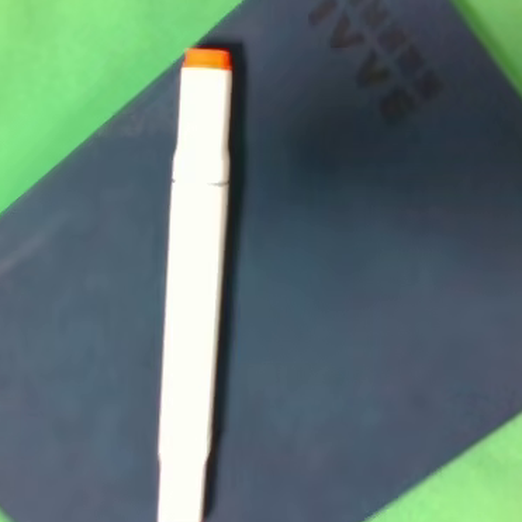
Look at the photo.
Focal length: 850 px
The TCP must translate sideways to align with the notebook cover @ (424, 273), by 7 cm to the right.
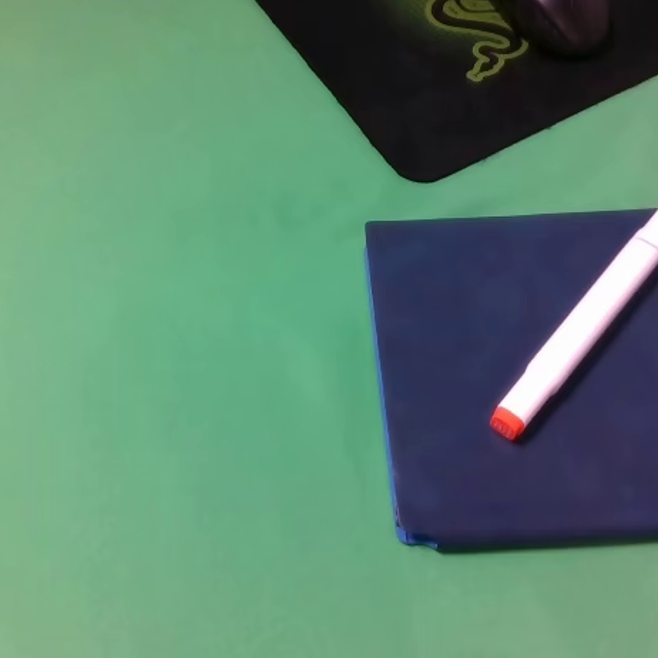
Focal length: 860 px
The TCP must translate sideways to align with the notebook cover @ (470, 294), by 8 cm to the right.
